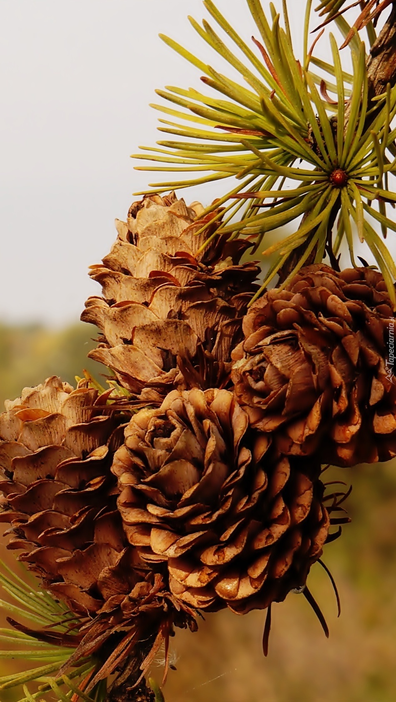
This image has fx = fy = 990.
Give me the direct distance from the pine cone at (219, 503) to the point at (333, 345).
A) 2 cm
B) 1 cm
A
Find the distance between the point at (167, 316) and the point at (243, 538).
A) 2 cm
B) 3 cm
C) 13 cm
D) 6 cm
B
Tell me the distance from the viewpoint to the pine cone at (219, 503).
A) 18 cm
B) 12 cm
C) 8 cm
B
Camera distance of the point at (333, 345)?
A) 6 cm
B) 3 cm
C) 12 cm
C
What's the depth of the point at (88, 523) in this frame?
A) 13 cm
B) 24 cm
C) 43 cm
A
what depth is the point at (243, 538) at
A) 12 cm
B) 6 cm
A
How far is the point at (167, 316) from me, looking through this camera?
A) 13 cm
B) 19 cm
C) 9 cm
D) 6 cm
A
